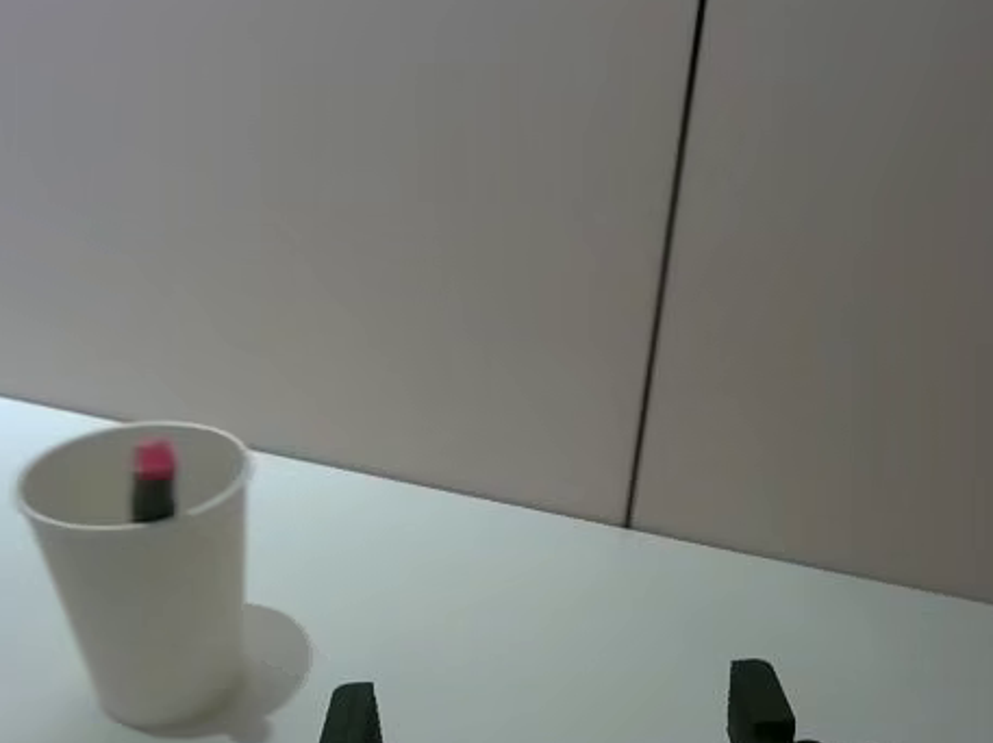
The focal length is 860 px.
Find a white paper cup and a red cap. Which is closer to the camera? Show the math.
White paper cup: at (151, 592), depth ~ 33.0 cm
Red cap: at (155, 461), depth ~ 29.8 cm
Comparison: 29.8 < 33.0
Closer: red cap
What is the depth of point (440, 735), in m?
0.383
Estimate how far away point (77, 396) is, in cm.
62.0
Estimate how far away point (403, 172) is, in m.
0.475
